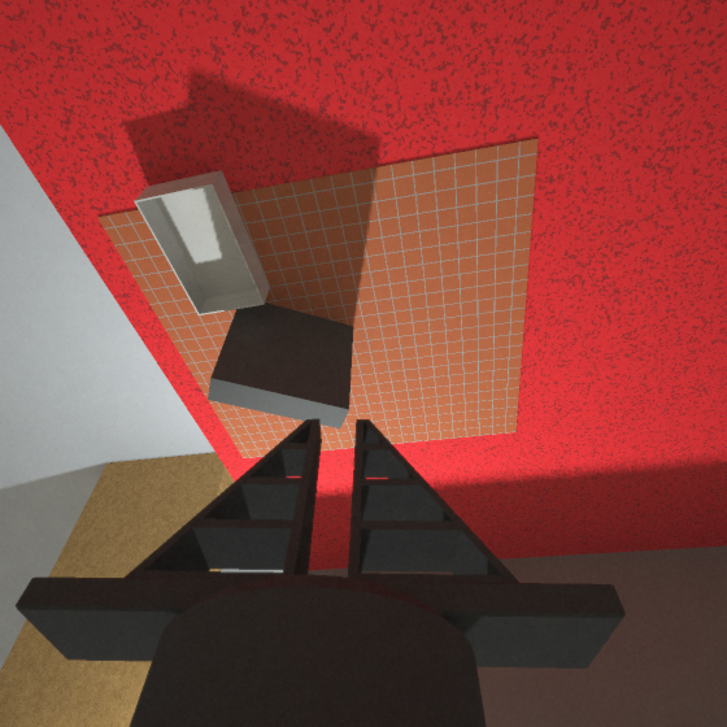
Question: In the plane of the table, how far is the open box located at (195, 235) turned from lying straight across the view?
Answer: 78 deg

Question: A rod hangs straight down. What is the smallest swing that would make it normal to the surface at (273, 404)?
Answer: 0 deg

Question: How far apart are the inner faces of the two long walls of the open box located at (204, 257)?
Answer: 0.067 m

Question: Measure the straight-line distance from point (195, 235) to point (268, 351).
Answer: 0.128 m

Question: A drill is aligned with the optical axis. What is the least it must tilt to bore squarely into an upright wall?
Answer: 47 deg

